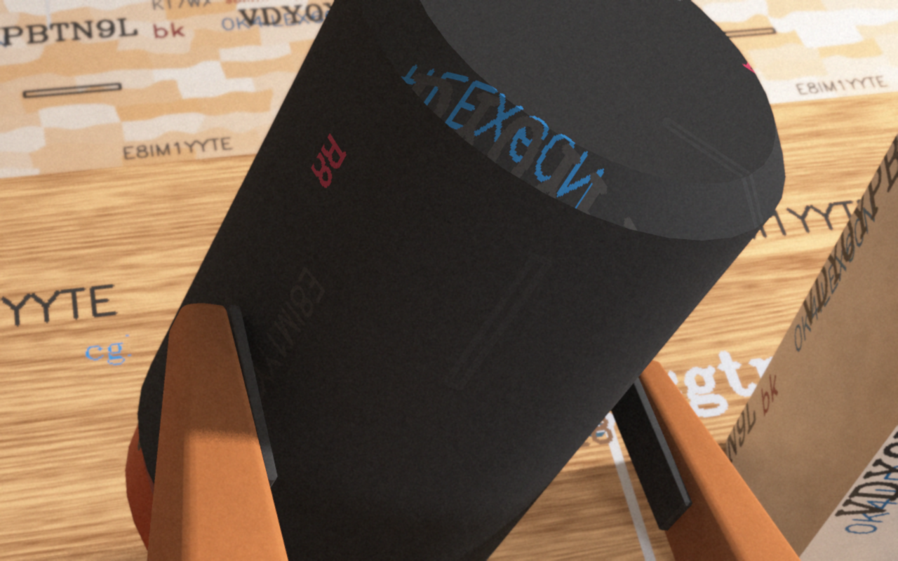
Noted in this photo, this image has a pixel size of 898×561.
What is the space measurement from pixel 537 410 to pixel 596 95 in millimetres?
53

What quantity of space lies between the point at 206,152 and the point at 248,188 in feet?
3.567

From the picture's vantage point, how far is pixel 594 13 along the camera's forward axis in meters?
0.242

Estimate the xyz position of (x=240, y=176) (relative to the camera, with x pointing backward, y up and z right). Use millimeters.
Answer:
(-524, 37, -74)

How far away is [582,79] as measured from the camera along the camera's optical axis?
8.85 inches

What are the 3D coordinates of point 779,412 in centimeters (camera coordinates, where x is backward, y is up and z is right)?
(-42.8, -3.9, 9.6)

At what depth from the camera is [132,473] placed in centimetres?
29.7

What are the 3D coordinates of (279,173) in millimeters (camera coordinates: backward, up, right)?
(-241, 18, -28)

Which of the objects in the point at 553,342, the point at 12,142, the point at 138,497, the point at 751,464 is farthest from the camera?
the point at 12,142

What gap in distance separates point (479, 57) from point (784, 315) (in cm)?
32.4

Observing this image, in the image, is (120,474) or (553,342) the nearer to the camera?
(553,342)

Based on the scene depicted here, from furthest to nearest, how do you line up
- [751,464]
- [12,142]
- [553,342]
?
[12,142] → [751,464] → [553,342]

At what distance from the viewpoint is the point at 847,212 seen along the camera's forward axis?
0.546 m

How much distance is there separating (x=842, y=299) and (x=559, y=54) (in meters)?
0.183

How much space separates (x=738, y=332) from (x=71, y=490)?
0.750ft

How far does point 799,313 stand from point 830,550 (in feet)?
0.221

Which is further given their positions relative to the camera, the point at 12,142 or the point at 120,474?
the point at 12,142

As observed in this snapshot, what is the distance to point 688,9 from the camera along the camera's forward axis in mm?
260

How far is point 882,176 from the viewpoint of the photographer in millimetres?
363

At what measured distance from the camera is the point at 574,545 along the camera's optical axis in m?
0.456

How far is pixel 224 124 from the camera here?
134.3cm

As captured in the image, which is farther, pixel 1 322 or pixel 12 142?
pixel 12 142

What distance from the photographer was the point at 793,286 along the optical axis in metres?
0.524
